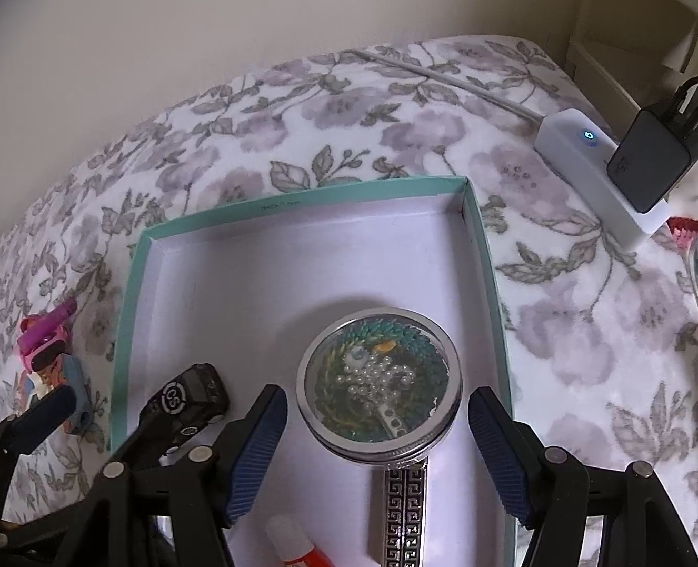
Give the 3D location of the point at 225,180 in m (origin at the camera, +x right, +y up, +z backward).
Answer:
(-0.104, 0.087, -0.248)

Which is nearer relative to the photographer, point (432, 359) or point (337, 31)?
point (432, 359)

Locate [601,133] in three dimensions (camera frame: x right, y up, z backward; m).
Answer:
(0.185, 0.118, -0.169)

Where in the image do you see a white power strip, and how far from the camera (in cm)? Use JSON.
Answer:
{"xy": [592, 169], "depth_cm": 16.3}

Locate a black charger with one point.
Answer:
(655, 158)

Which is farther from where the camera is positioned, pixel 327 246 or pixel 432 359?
pixel 327 246

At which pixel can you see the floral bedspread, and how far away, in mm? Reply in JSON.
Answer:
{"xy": [421, 107], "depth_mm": 241}

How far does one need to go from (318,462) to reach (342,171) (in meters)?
0.191

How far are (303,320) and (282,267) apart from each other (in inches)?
1.50

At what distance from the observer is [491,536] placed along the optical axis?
116 mm

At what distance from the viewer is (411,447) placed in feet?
0.329

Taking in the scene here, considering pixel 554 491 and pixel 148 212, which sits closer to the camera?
pixel 554 491

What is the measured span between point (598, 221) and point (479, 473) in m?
0.184

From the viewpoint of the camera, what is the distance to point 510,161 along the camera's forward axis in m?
0.205

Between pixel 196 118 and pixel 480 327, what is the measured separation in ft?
1.160

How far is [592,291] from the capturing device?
15.8 cm

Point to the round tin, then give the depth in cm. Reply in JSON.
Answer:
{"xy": [380, 396], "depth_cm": 11.1}

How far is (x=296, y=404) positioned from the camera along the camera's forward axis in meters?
0.166

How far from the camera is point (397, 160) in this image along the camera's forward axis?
8.71 inches

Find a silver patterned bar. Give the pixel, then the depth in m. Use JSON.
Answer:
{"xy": [402, 521], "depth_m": 0.121}

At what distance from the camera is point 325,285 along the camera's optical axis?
19.0 cm

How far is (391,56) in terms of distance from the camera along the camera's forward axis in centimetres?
28.6
